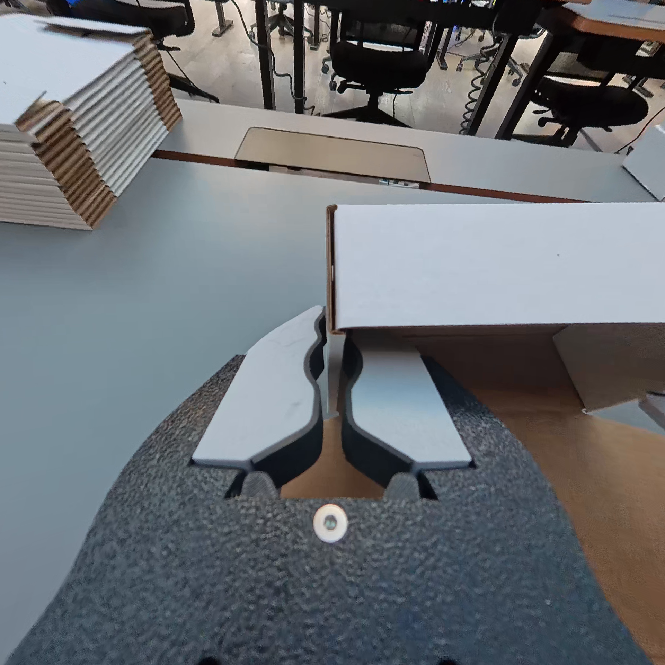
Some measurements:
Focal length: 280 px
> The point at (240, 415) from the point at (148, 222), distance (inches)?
~11 in
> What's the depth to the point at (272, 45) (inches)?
Depth: 117 in.
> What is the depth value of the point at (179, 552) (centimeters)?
Somewhere near 5 cm.
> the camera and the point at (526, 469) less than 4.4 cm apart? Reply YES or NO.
NO
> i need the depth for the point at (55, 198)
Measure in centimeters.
About 23 cm from the camera.
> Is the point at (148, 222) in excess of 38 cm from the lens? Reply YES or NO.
NO
